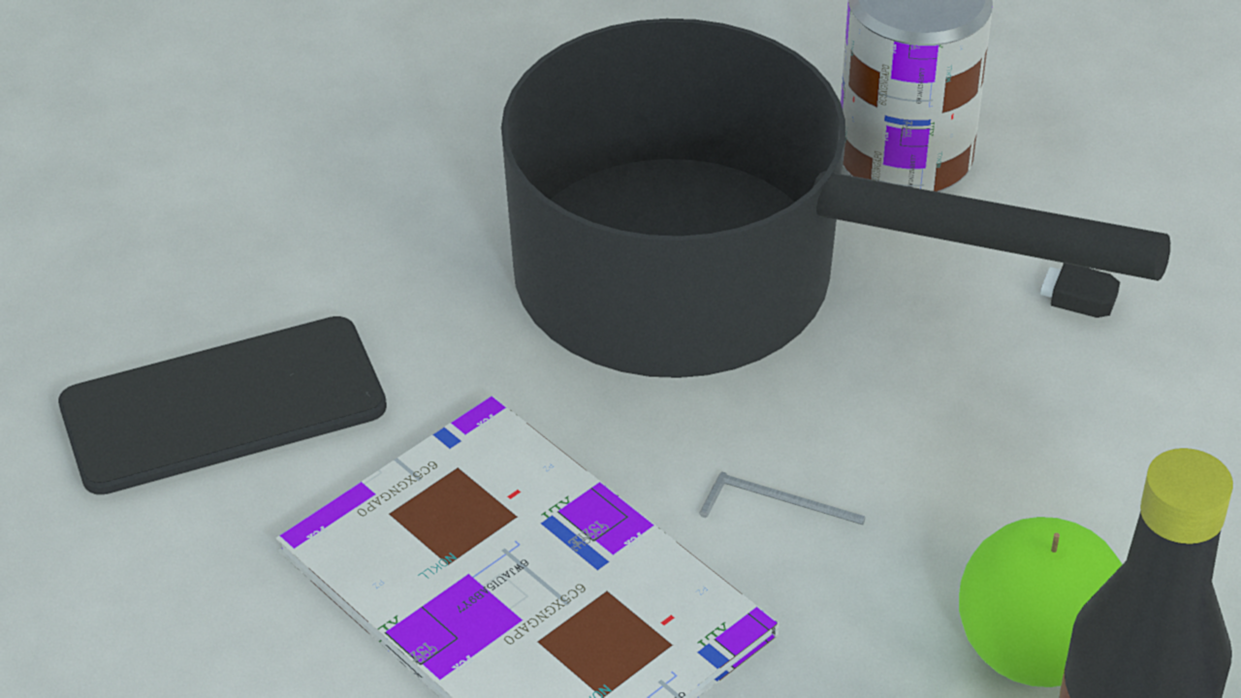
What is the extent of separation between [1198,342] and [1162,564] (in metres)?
0.383

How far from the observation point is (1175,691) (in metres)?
0.913

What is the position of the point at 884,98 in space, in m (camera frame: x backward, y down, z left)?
(-1.278, -0.129, -0.136)

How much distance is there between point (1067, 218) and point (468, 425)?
30.0 centimetres

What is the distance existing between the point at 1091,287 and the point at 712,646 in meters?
0.301

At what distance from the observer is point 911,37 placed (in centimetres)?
124.8

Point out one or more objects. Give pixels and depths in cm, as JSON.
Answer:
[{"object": "hex key", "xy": [776, 495], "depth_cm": 117.1}, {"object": "book", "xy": [522, 574], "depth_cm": 113.0}]

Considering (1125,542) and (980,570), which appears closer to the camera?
(980,570)

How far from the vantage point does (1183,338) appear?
1248 millimetres

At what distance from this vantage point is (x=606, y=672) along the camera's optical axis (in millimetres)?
1090

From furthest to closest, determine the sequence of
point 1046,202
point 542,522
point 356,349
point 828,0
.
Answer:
point 828,0 → point 1046,202 → point 356,349 → point 542,522

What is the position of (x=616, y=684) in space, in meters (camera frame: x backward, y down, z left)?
(-1.085, 0.147, 0.002)

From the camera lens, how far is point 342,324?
1.248 m

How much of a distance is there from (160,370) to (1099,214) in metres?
0.496

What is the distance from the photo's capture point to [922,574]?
114.1 cm

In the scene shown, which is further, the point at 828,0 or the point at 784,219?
the point at 828,0

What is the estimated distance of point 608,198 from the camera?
4.331 feet

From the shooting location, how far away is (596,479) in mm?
1170
